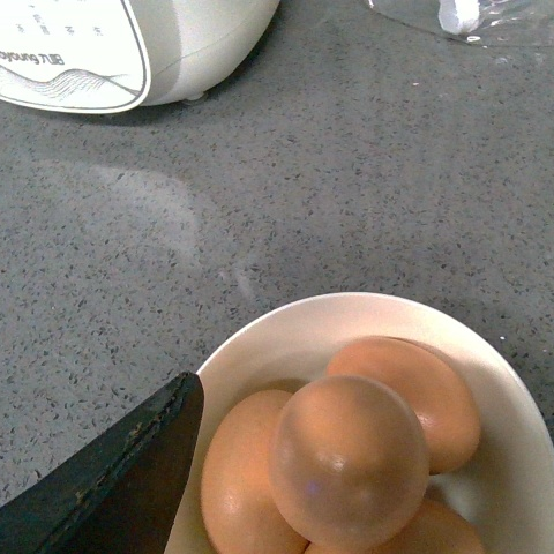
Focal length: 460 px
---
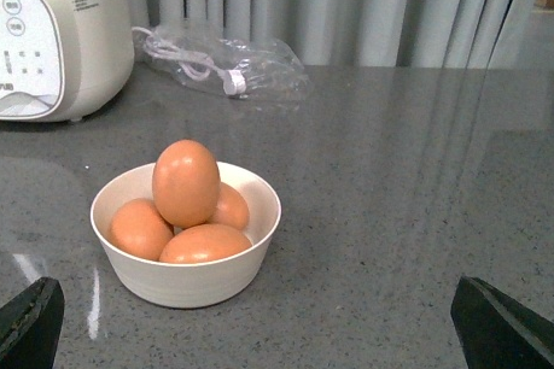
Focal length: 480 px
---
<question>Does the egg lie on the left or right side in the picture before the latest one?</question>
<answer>right</answer>
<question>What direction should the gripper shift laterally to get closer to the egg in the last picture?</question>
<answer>left</answer>
